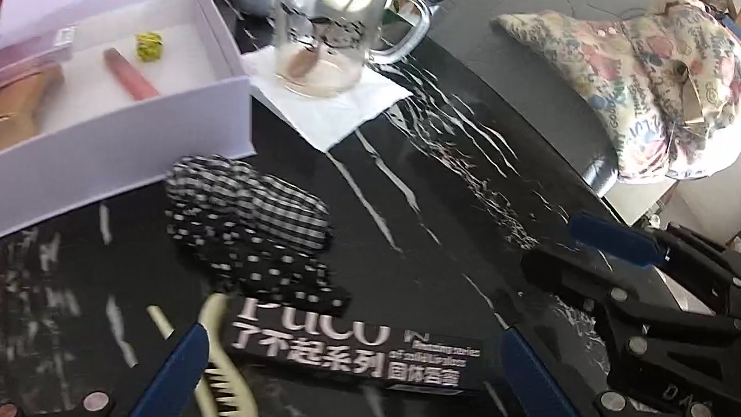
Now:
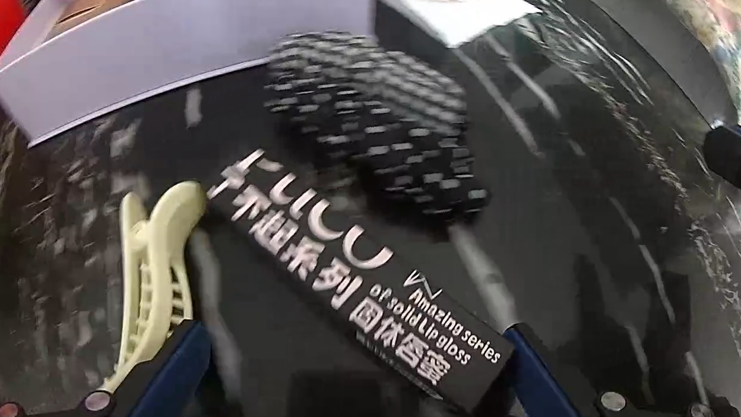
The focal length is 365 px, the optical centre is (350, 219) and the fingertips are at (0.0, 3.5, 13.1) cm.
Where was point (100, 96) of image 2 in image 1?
[23, 211]
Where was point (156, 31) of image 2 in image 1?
[69, 160]
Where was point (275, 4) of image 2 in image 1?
[169, 130]
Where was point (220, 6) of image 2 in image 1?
[123, 136]
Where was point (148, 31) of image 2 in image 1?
[62, 159]
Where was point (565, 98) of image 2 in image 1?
[428, 187]
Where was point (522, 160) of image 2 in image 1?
[383, 255]
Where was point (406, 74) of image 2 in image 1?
[278, 199]
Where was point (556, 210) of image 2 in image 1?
[412, 297]
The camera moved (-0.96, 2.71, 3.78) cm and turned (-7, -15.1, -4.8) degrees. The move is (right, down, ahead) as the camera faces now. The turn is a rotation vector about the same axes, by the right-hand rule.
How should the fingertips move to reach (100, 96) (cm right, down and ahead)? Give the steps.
Match in image 1: (23, 211)
Lens distortion: too large to triangulate
Depth: about 15.8 cm
Right of the camera: about -13.8 cm
Down from the camera: about -6.8 cm
From the fingertips = (right, down, depth) - fingertips = (-13.8, -6.8, 15.8) - (0.0, 3.5, 13.1) = (-13.8, -10.3, 2.7) cm
Between the fingers? no
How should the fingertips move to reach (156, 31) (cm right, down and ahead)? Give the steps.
Match in image 1: (69, 160)
Lens distortion: too large to triangulate
Depth: about 14.2 cm
Right of the camera: about -9.5 cm
Down from the camera: about -9.1 cm
From the fingertips = (right, down, depth) - fingertips = (-9.5, -9.1, 14.2) - (0.0, 3.5, 13.1) = (-9.5, -12.6, 1.1) cm
Between the fingers? no
